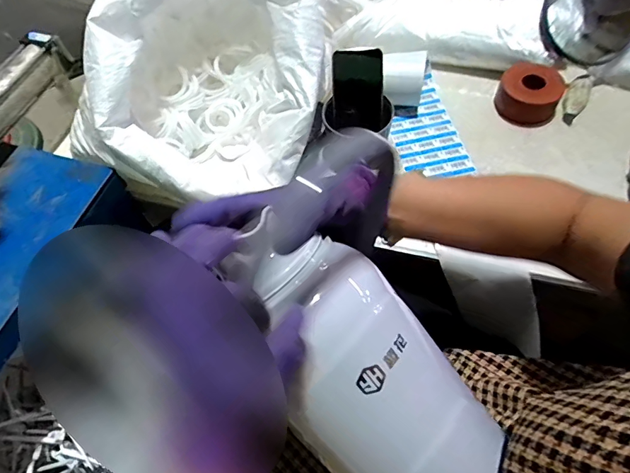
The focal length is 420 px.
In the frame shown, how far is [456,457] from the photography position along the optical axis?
1.121 feet

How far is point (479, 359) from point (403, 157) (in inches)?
13.18

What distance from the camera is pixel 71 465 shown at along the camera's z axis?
2.145ft

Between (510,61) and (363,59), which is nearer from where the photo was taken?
(363,59)

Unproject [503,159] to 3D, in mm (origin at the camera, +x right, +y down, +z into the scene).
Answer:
(298, -121, 668)

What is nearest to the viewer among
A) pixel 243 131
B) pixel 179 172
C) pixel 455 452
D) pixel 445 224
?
pixel 455 452

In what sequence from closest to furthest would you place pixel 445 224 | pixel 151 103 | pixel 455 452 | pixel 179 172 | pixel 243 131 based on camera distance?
pixel 455 452 → pixel 445 224 → pixel 179 172 → pixel 151 103 → pixel 243 131

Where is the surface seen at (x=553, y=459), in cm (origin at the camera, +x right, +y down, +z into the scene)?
(16.5, 15.4, 29.1)

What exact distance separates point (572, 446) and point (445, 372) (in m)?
0.101

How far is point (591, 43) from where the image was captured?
72.8 centimetres

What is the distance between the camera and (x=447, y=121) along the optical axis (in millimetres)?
715

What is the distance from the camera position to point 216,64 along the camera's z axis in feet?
2.308

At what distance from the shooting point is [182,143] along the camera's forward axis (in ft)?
2.129

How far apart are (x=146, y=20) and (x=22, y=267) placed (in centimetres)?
40.7

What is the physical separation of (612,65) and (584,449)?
0.698 m

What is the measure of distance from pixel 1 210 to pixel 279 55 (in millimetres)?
466

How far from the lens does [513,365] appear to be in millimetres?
525

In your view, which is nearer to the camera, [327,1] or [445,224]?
[445,224]

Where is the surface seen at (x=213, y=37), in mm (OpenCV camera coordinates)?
(-170, -332, 706)

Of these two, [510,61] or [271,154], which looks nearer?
[271,154]

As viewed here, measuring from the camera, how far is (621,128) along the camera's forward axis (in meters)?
0.723

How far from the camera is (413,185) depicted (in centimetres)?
38.1

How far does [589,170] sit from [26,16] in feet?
3.479
